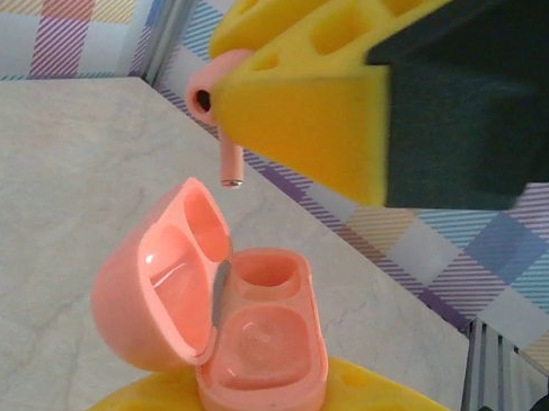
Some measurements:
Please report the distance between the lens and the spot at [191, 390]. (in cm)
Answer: The depth is 7 cm.
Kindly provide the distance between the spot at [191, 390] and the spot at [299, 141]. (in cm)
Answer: 5 cm
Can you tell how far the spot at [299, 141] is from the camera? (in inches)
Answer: It's about 4 in away.
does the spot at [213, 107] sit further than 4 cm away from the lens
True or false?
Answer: true
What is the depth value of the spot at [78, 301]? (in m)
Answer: I'd say 0.37 m.
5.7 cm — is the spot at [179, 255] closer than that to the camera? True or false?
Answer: false
